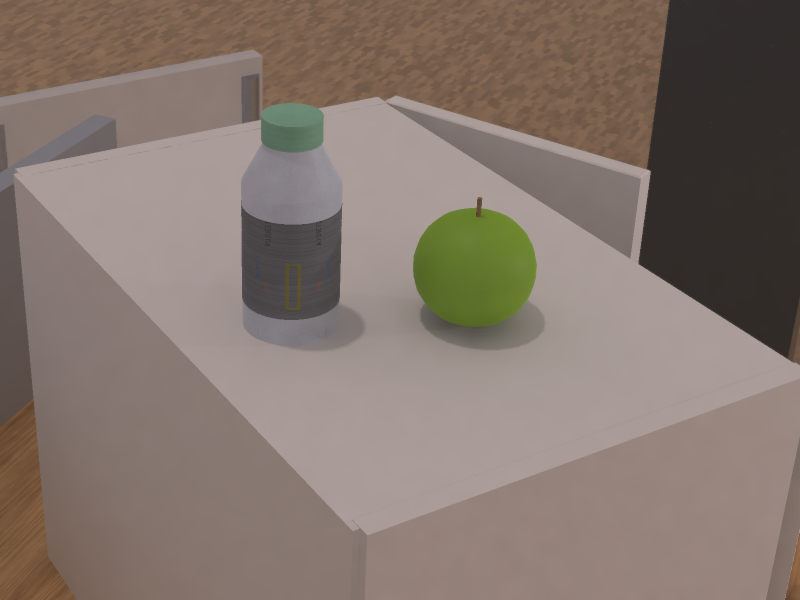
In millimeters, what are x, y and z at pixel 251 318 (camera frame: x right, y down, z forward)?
(-75, 9, 763)

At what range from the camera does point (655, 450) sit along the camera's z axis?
0.715 meters

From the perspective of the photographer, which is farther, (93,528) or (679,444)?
(93,528)

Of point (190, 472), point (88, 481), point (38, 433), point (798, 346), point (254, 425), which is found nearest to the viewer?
point (254, 425)

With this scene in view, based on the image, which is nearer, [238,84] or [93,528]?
[93,528]

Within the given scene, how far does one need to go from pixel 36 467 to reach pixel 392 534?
587 mm

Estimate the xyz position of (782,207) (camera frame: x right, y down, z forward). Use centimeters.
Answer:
(68.6, -16.6, 272.0)

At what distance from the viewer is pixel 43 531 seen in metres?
1.091

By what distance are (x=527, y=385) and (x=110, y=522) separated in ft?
1.033

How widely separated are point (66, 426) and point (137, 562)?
11.0cm

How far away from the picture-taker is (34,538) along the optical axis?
108.3 cm

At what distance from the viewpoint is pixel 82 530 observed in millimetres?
978

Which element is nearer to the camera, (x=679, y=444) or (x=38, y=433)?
(x=679, y=444)

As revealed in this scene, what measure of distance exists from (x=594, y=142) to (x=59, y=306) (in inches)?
129.03

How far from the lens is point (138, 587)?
2.968 feet

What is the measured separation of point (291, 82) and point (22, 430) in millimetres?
3245

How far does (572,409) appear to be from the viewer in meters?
0.721

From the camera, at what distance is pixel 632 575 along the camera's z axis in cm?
75.0

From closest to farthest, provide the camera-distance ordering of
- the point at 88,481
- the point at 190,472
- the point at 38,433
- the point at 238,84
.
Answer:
the point at 190,472
the point at 88,481
the point at 38,433
the point at 238,84

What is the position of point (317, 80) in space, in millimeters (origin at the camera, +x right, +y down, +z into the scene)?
(-239, -635, 4383)

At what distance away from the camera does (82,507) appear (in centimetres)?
96.5

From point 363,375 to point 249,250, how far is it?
8.3 cm

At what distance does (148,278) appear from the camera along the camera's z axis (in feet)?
2.676
